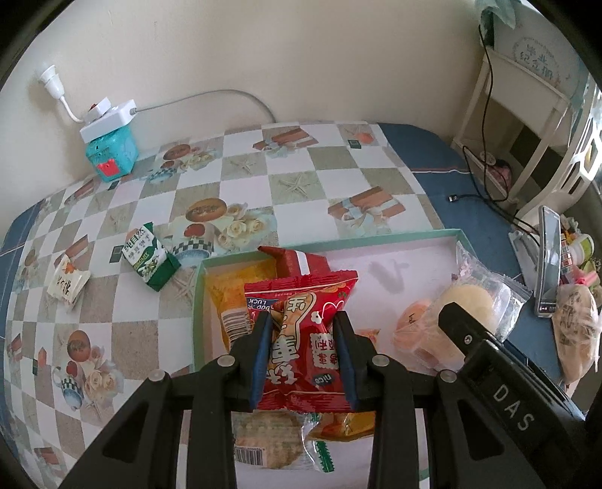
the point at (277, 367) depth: 101 millimetres
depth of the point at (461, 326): 104 millimetres
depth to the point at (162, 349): 179 millimetres
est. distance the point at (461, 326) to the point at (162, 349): 238 millimetres
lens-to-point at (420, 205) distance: 282 millimetres
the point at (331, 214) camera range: 266 millimetres
